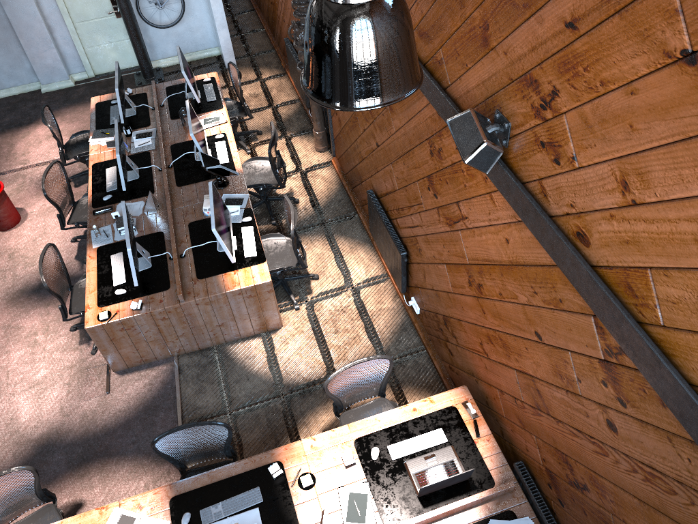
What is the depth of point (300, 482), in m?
4.361
